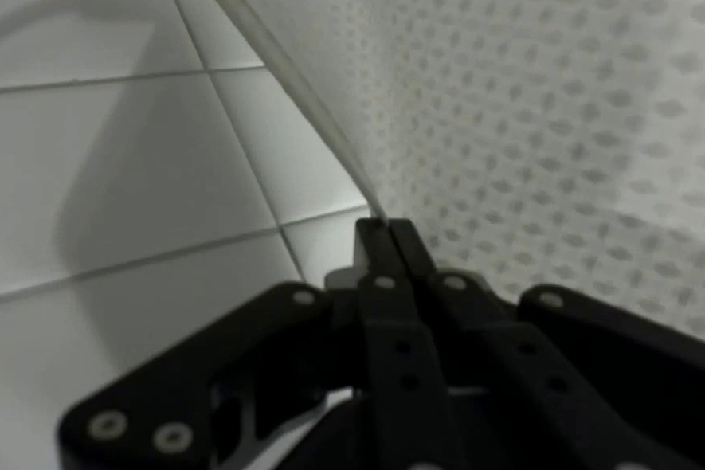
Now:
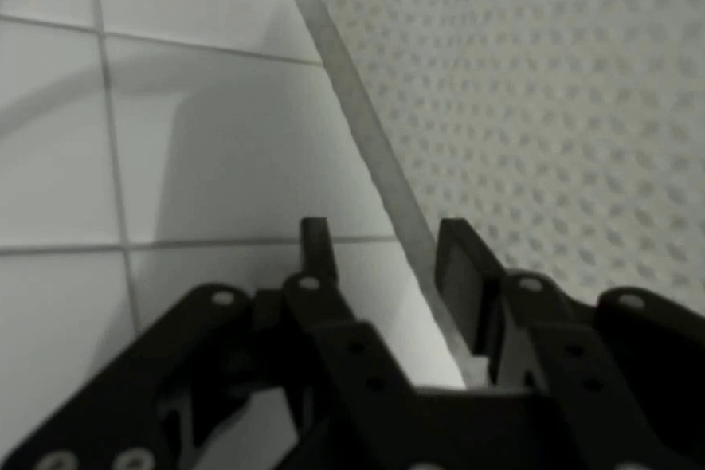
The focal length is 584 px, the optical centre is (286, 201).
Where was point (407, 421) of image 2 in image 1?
on the gripper
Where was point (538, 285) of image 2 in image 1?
on the gripper
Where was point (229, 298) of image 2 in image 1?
on the gripper
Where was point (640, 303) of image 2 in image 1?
on the gripper
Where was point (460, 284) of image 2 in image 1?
on the gripper
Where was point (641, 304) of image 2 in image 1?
on the gripper
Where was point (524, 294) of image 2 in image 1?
on the gripper
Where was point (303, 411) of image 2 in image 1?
on the gripper
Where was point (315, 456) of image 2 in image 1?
on the gripper
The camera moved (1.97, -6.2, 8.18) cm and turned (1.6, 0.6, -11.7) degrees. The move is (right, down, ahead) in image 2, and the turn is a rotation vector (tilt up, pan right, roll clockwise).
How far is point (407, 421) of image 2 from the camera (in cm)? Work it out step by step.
In image 1: it moves with the camera, so can't triangulate
Estimated depth ≈ 7.8 cm
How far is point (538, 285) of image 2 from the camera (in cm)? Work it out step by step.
In image 1: it moves with the camera, so can't triangulate
Estimated depth ≈ 12.7 cm
